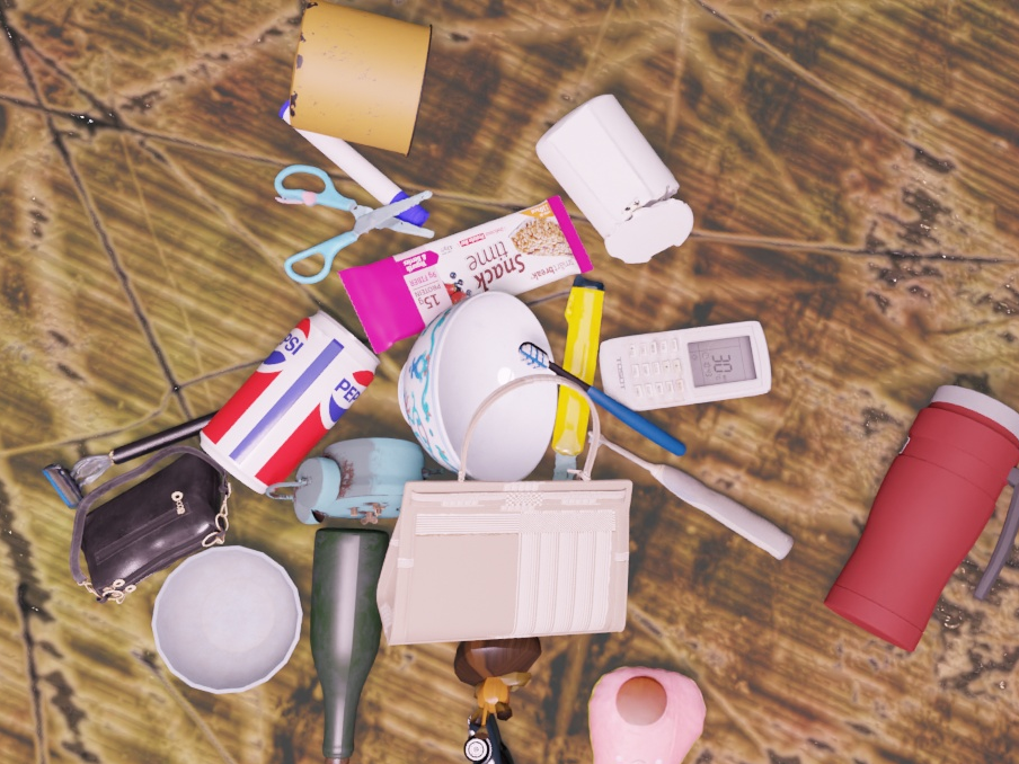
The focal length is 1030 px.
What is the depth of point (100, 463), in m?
0.78
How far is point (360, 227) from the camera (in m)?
0.81
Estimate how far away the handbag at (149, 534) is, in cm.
75.1
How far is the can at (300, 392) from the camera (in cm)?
77.9
